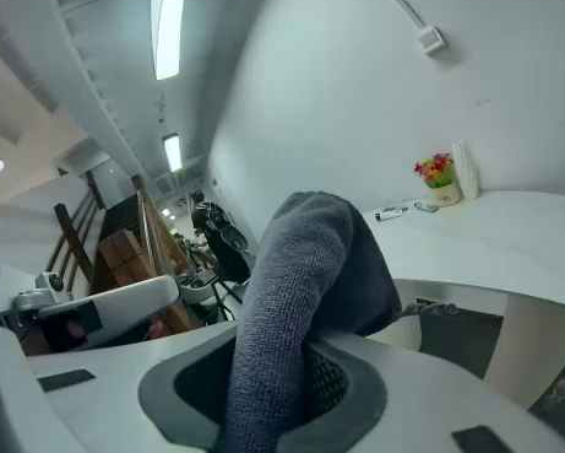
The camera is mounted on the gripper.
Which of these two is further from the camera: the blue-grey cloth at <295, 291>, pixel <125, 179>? Pixel <125, 179>
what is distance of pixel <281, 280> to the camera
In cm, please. About 8.0 centimetres
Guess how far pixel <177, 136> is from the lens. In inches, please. About 77.8 inches
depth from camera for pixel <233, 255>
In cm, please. About 295.1 centimetres
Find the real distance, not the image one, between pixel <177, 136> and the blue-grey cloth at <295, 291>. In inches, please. About 101.7 inches
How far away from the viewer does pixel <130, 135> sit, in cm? About 179.9 centimetres
